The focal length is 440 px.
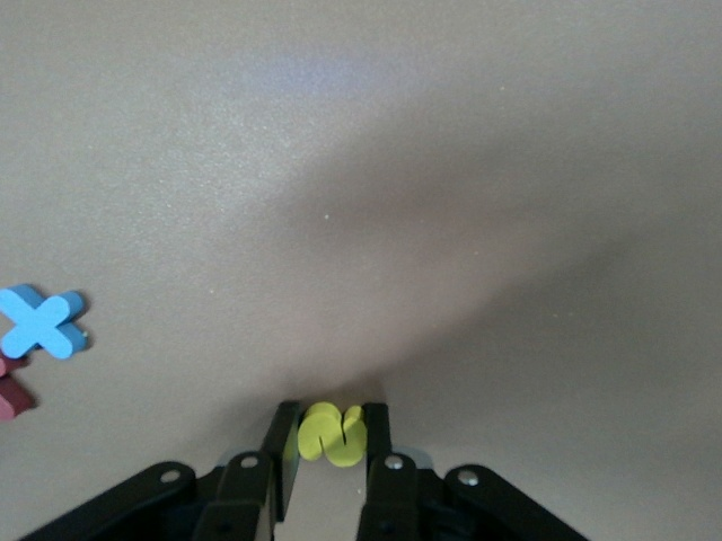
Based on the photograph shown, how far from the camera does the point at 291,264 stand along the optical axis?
0.147 meters

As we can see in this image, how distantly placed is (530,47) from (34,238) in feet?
0.571

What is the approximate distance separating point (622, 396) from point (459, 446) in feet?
0.198

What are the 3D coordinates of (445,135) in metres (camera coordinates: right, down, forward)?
(0.026, -0.043, 0.138)

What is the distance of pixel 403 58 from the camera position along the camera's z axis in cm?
13.4

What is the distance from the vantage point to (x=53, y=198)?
0.478 feet

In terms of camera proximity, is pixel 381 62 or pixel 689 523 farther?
pixel 689 523

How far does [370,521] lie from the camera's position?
0.292 feet

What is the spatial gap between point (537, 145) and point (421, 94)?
0.040 meters

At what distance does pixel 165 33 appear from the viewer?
0.135m

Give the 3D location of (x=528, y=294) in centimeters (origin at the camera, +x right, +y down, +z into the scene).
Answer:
(5.6, 0.8, 14.7)

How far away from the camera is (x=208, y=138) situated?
0.461ft

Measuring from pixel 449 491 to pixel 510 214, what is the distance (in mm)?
85

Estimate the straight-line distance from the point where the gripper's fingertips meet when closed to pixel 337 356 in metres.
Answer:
0.032

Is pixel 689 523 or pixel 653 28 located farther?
pixel 689 523

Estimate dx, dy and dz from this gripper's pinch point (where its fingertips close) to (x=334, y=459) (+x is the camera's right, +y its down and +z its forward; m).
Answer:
(0.001, 0.005, -0.014)

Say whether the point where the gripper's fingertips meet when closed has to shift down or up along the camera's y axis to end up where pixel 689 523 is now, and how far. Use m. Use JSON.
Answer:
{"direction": "down", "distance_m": 0.035}

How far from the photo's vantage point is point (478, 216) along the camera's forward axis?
14.3cm

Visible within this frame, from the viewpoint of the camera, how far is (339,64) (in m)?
0.135

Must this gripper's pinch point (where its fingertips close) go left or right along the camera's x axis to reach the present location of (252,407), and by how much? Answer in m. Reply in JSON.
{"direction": "left", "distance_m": 0.030}

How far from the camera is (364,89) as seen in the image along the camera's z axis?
0.136 meters

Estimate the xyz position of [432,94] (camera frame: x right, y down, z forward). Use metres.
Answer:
(0.021, -0.056, 0.136)

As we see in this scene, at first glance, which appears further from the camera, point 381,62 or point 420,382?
point 420,382

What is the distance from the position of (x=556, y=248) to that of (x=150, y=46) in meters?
0.145

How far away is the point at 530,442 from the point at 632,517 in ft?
0.168
